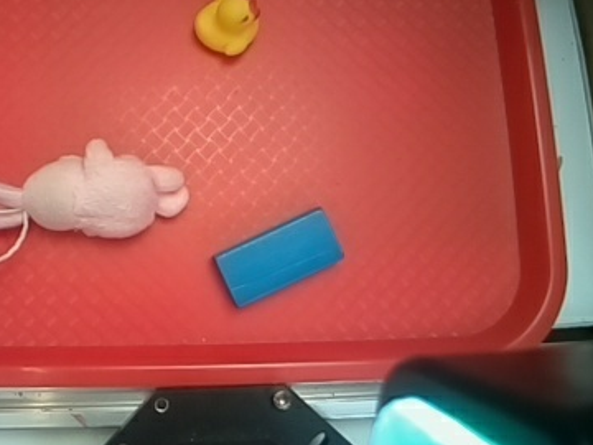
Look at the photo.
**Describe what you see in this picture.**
A red tray with a textured surface holds a pale pink plush toy at the left, a small yellow duck near the top and a blue block near the middle. Black parts show along the bottom edge, with a bright teal glow at the lower right.

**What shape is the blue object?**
It is a rectangular block.

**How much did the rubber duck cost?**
Can't tell from the photo.

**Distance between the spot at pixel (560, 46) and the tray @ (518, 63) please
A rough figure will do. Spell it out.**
Forty-five millimetres

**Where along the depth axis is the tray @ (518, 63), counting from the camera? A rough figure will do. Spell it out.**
Three hundred twenty-seven millimetres

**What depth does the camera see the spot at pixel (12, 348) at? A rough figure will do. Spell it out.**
Two hundred fifty-eight millimetres

